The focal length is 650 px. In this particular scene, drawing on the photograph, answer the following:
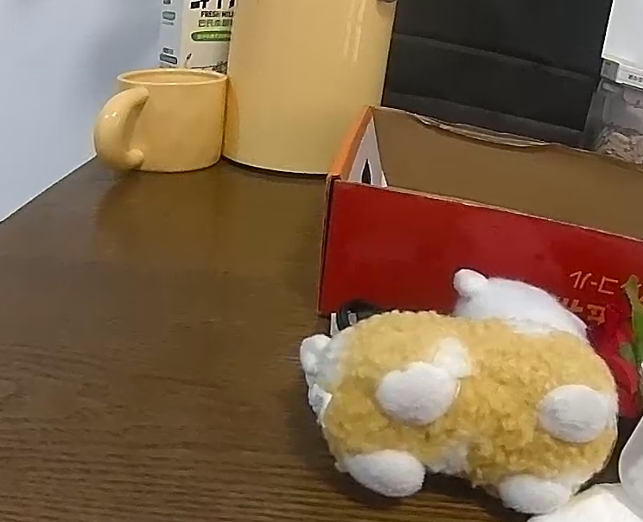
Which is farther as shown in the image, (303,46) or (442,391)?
(303,46)

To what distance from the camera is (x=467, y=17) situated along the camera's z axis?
62.7 cm

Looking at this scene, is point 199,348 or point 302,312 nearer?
point 199,348

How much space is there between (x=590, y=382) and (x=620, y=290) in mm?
119

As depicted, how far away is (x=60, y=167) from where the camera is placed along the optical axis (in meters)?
0.845

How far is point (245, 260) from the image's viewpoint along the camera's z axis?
1.251 feet

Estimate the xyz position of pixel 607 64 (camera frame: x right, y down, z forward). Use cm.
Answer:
(28.4, -21.4, 60.0)

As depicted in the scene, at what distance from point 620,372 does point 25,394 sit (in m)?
0.245

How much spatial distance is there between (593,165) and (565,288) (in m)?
0.238

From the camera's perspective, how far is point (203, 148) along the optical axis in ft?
1.772

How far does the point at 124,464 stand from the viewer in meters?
0.214

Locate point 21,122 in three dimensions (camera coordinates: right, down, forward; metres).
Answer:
(-0.418, -0.207, 0.823)

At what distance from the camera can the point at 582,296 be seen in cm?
29.3

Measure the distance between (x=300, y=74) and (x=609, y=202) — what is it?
0.273 meters

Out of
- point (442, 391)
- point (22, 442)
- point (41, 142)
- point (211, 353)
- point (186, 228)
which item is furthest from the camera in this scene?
point (41, 142)

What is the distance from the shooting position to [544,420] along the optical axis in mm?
183

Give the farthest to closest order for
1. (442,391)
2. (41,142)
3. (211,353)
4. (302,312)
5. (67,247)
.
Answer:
(41,142)
(67,247)
(302,312)
(211,353)
(442,391)

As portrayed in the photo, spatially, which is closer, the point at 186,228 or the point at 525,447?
the point at 525,447

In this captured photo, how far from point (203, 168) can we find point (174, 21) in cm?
17.0

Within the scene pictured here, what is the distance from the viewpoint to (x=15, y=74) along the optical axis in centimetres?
80.0

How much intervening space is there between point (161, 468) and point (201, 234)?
22.0 cm

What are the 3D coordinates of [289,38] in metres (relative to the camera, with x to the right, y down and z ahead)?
(-0.028, -0.183, 0.508)

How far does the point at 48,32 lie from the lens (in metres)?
0.776
